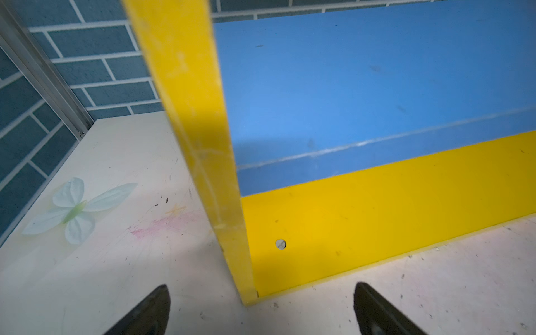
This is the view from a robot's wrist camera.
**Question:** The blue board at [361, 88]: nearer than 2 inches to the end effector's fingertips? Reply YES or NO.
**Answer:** NO

